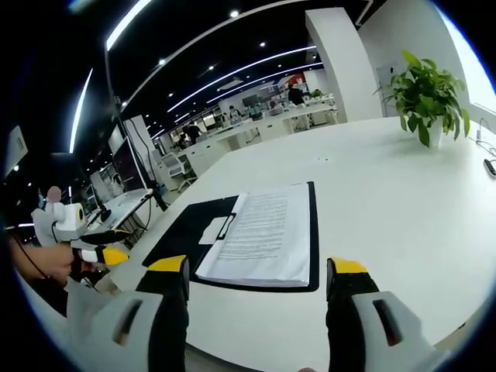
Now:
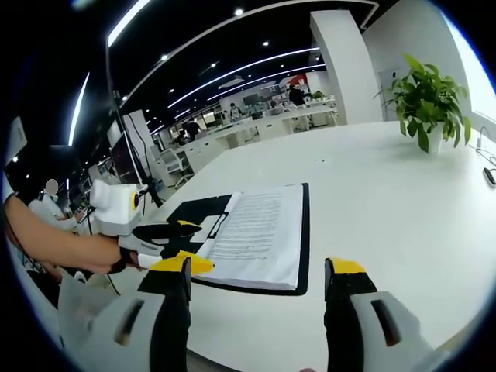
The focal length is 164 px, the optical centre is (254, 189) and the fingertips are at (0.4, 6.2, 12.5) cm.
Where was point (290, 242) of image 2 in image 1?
[299, 240]
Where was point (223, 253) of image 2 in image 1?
[233, 254]
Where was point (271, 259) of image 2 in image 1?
[282, 257]
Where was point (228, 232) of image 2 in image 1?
[237, 233]
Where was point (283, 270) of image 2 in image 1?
[295, 267]
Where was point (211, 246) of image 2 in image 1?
[221, 247]
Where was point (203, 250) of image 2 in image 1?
[213, 252]
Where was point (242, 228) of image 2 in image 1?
[250, 228]
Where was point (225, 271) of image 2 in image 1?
[236, 271]
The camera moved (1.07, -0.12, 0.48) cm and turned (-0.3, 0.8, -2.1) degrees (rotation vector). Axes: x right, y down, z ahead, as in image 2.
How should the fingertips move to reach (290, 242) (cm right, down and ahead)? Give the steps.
Match in image 1: (299, 240)
Lens distortion: small
Corrected for the turn = (299, 240) rotated by (0.3, -0.8, 2.1) degrees = (295, 240)
Shift in x = 295 - 290 = 5 px, too small to triangulate
Depth by eye ≈ 27.3 cm
Right of the camera ≈ 6.3 cm
Down from the camera ≈ 9.3 cm
From the fingertips = (right, down, depth) - fingertips = (6.3, 9.3, 27.3) - (0.4, 6.2, 12.5) = (5.9, 3.1, 14.8) cm
Between the fingers? no
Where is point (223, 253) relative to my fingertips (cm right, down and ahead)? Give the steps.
Match in image 1: (233, 254)
Lens distortion: small
Corrected for the turn = (233, 254) rotated by (0.3, -0.8, 2.1) degrees = (228, 252)
Shift in x = 228 - 223 = 5 px, too small to triangulate
Depth by eye ≈ 30.0 cm
Right of the camera ≈ -6.0 cm
Down from the camera ≈ 12.6 cm
From the fingertips = (right, down, depth) - fingertips = (-6.0, 12.6, 30.0) - (0.4, 6.2, 12.5) = (-6.4, 6.4, 17.5) cm
Between the fingers? no
